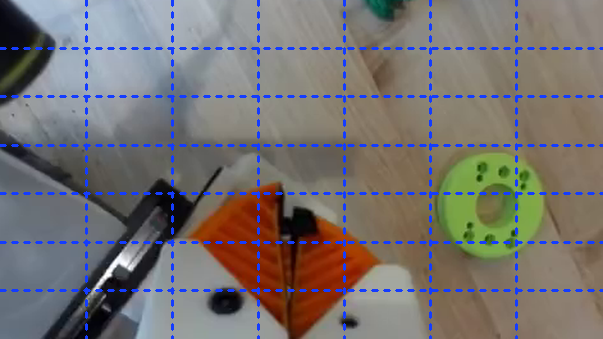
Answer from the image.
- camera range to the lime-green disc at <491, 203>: 41.1 cm
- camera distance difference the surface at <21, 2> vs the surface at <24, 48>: 25.2 cm
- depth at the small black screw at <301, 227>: 18.3 cm
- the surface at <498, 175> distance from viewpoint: 39.3 cm
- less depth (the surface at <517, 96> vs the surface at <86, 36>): the surface at <86, 36>
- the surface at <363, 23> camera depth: 38.9 cm
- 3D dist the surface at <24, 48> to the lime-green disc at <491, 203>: 39.0 cm
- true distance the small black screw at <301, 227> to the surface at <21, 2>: 30.3 cm
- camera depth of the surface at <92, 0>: 35.3 cm
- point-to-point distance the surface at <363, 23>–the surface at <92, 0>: 21.2 cm
